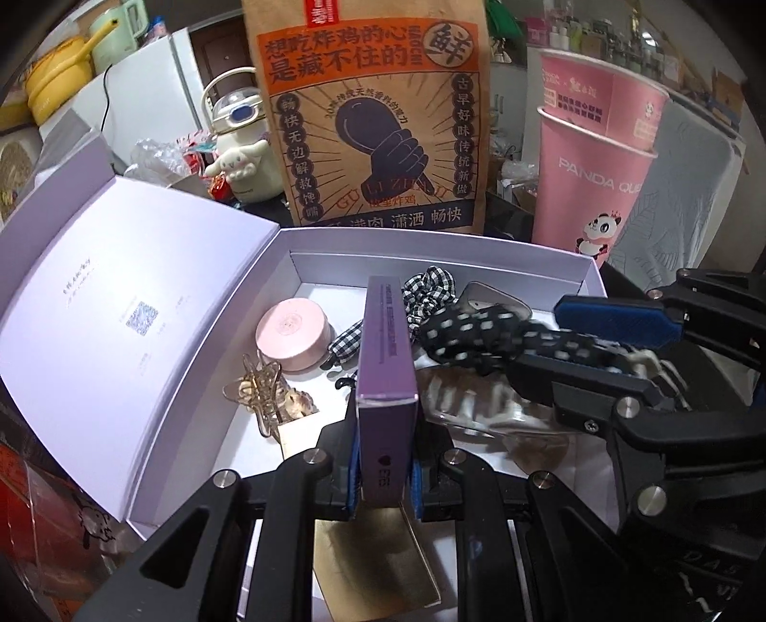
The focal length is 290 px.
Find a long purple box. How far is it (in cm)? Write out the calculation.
Location: (387, 387)
Edges: (356, 391), (417, 391)
Size in the image = 417 − 356 = 61 px
True size ≈ 1.4 cm
Depth = focal length × true size / size in the image = 290 × 1.4 / 61 = 6.7 cm
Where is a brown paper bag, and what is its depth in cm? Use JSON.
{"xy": [376, 94], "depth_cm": 14.5}
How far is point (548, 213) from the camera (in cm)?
17.0
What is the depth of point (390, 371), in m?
0.075
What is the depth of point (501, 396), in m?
0.114
